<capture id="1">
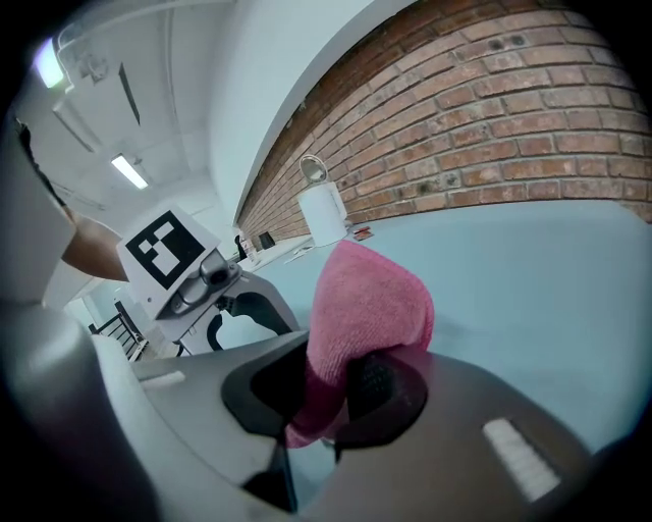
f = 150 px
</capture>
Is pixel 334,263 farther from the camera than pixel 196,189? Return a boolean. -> False
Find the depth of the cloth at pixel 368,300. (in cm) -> 8.8
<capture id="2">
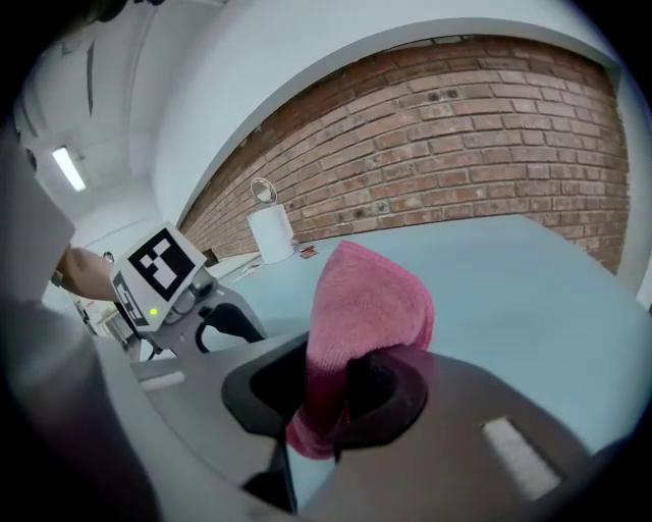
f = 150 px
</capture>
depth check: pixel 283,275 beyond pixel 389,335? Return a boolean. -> True
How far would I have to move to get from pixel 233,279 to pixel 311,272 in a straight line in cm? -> 36.7
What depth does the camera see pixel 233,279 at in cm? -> 55.5
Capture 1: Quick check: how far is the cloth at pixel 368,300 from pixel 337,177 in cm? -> 70.3
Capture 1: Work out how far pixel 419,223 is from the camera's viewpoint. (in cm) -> 39.2
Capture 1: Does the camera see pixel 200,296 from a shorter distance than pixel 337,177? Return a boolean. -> True
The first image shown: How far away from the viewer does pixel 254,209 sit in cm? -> 179.7
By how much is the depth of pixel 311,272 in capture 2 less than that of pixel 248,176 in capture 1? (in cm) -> 73.5
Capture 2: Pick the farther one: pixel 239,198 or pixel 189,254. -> pixel 239,198
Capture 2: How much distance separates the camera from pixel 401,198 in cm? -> 50.1
